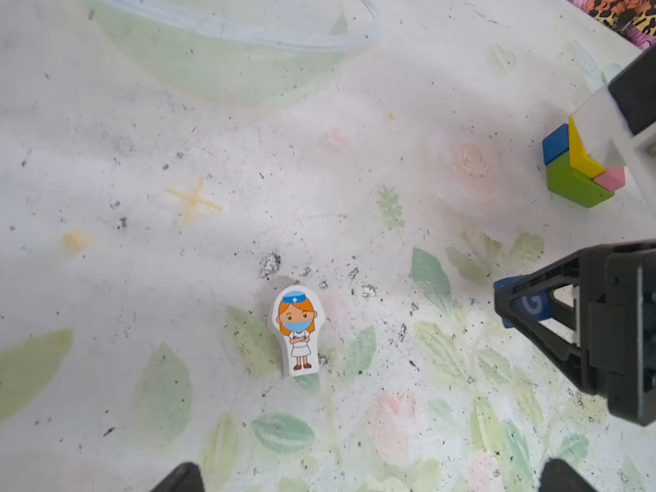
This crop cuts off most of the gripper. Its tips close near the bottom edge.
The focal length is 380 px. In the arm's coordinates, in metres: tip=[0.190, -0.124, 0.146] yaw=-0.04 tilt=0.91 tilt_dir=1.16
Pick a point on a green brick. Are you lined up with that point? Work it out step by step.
Green brick: pixel (567, 182)
Going straight down, the gripper lands at: (263, 454)
Error right in the image ≈ 0.271 m
Error up in the image ≈ 0.222 m
Image right, in the arm's axes = (cos(yaw), sin(yaw)) = (cos(-0.04), sin(-0.04)) = (0.999, -0.040)
Image up, in the arm's axes = (-sin(yaw), cos(yaw)) = (0.040, 0.999)
Move = error right × image right + error up × image up = 0.271 × (0.999, -0.040) + 0.222 × (0.040, 0.999) = (0.280, 0.211) m
New position = tip + move = (0.190, -0.124) + (0.280, 0.211) = (0.470, 0.087) m
Distance to move = √(0.280² + 0.211²) = 0.351 m
Lined up (within 0.02 m)? 0.351 ≥ 0.02, so no
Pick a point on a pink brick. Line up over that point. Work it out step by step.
Pink brick: pixel (612, 179)
Going straight down, the gripper lands at: (263, 454)
Error right in the image ≈ 0.305 m
Error up in the image ≈ 0.220 m
Image right, in the arm's axes = (cos(yaw), sin(yaw)) = (cos(-0.04), sin(-0.04)) = (0.999, -0.040)
Image up, in the arm's axes = (-sin(yaw), cos(yaw)) = (0.040, 0.999)
Move = error right × image right + error up × image up = 0.305 × (0.999, -0.040) + 0.220 × (0.040, 0.999) = (0.313, 0.208) m
New position = tip + move = (0.190, -0.124) + (0.313, 0.208) = (0.503, 0.084) m
Distance to move = √(0.313² + 0.208²) = 0.376 m
Lined up before moving (within 0.02 m)? 0.376 ≥ 0.02, so no
